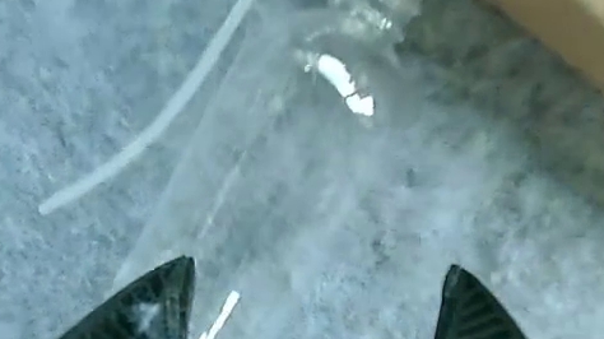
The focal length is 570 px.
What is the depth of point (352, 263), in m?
0.159
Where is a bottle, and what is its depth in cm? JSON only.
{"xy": [279, 161], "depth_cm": 15.4}
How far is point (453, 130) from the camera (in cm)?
15.1
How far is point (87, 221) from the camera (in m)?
0.160
